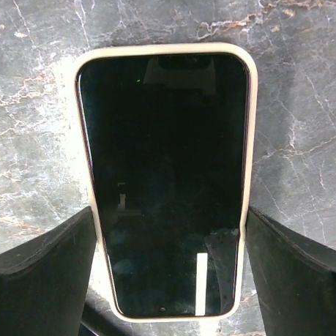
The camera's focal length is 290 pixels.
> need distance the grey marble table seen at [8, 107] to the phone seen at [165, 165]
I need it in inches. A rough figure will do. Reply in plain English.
The straight-line distance between the grey marble table seen at [8, 107] and the phone seen at [165, 165] is 3 inches.
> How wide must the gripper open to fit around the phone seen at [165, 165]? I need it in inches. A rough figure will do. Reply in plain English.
The span of the phone seen at [165, 165] from edge to edge is 3 inches.
